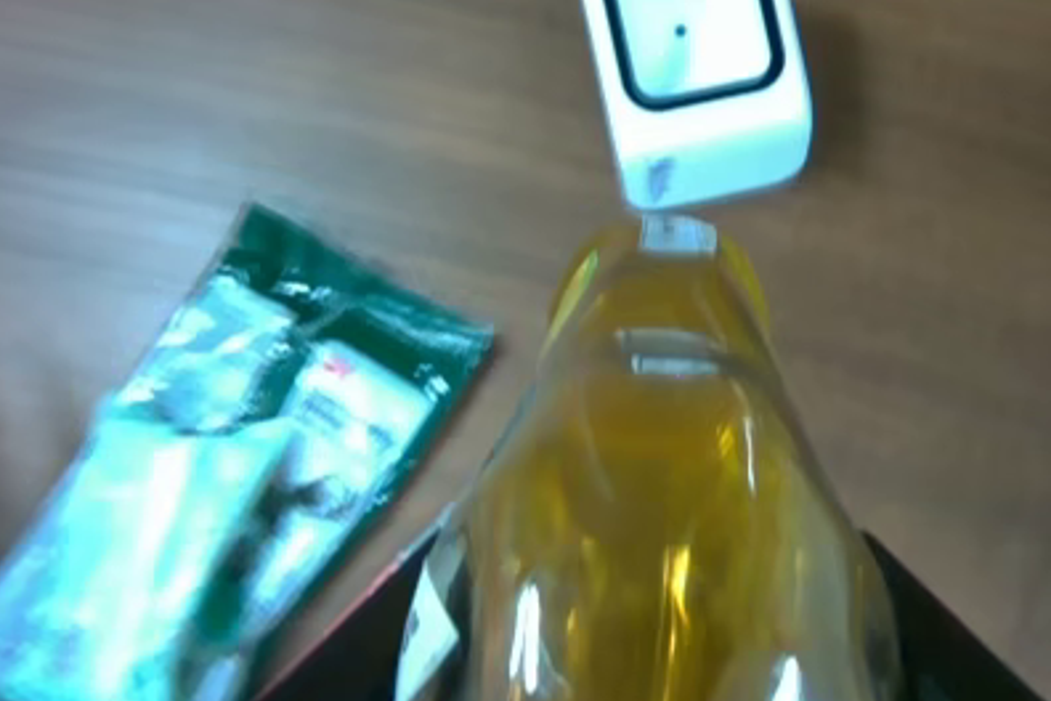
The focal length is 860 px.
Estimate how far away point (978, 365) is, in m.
0.41
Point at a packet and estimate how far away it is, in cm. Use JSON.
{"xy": [258, 439], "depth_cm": 37.7}
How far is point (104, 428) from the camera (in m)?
0.37
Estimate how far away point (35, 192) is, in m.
0.44
